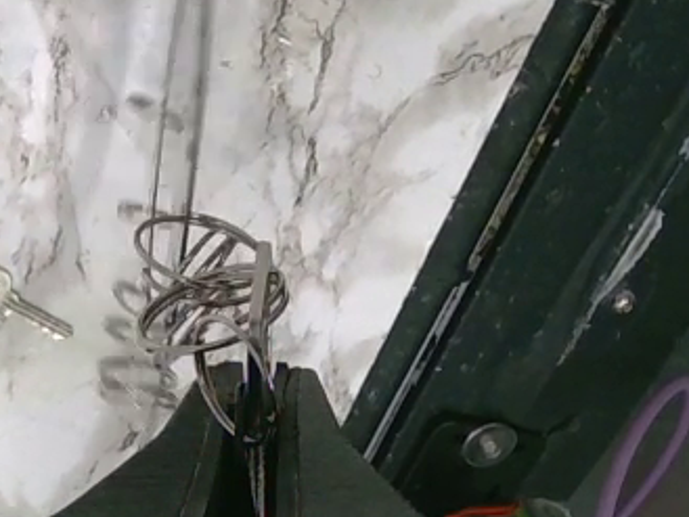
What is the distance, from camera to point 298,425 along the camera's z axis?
4.32 inches

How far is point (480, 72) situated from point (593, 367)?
179mm

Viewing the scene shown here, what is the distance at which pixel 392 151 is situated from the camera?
33.9 cm

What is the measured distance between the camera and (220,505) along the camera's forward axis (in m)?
0.086

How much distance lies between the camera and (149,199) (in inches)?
12.74

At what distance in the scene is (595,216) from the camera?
0.382 m

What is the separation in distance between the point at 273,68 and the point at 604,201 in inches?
6.57

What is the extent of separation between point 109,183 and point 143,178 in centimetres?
1.3

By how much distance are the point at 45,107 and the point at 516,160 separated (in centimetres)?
19.4

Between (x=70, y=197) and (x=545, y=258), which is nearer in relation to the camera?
(x=70, y=197)

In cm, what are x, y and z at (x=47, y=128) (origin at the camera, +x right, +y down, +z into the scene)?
(-11.0, -4.8, 29.9)

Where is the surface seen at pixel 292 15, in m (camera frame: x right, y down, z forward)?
(-0.019, -0.088, 0.300)

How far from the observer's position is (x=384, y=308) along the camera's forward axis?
14.98 inches

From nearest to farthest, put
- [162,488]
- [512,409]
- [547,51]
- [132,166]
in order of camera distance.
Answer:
1. [162,488]
2. [132,166]
3. [547,51]
4. [512,409]

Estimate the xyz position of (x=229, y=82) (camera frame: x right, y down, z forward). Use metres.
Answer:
(-0.043, -0.066, 0.307)

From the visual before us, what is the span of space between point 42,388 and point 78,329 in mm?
36

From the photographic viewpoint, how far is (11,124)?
0.295m

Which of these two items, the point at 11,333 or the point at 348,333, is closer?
the point at 11,333

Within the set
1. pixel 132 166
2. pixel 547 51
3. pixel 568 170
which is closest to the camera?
pixel 132 166

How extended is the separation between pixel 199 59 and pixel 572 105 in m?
0.158

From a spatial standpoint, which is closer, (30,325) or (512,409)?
(30,325)

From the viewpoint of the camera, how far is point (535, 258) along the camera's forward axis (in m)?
0.388

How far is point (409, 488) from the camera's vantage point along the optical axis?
0.438 metres
